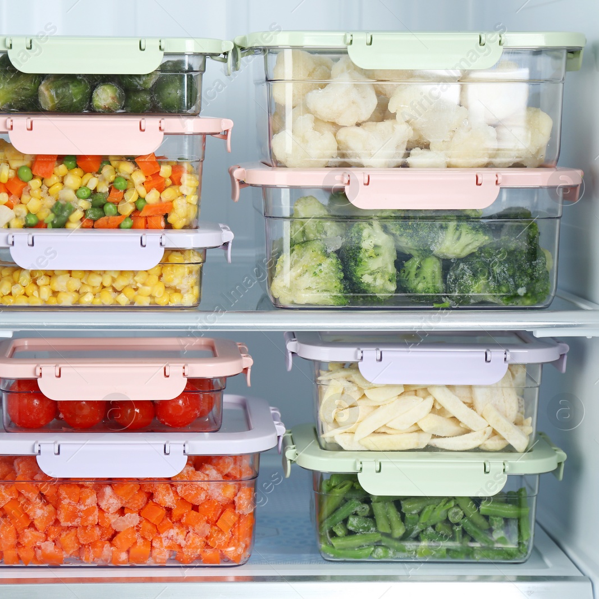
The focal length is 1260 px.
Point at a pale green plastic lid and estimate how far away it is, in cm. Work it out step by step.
Pixel: (419, 45)
Opposite edges: (236, 42), (583, 47)
Span in pixels = √((583 − 236)² + (47 − 42)²) = 347 px
True span ≈ 22.8 cm
Depth = focal length × true span ÷ span in pixels = 1260 × 22.8 ÷ 347 = 82.8 cm
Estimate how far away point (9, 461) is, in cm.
86.5
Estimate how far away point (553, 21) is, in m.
0.924
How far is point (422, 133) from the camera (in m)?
0.843
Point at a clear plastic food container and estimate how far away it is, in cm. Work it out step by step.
Pixel: (413, 96)
Opposite edges: (263, 99), (561, 96)
Span in pixels = √((561 − 263)² + (99 − 96)²) = 298 px
True span ≈ 19.9 cm
Depth = focal length × true span ÷ span in pixels = 1260 × 19.9 ÷ 298 = 84.1 cm
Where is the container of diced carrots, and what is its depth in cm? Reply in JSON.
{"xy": [112, 492], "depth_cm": 85.7}
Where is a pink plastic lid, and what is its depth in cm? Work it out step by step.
Pixel: (407, 184)
Opposite edges: (232, 181), (577, 187)
Span in pixels = √((577 − 232)² + (187 − 181)²) = 345 px
True span ≈ 22.7 cm
Depth = focal length × true span ÷ span in pixels = 1260 × 22.7 ÷ 345 = 82.9 cm
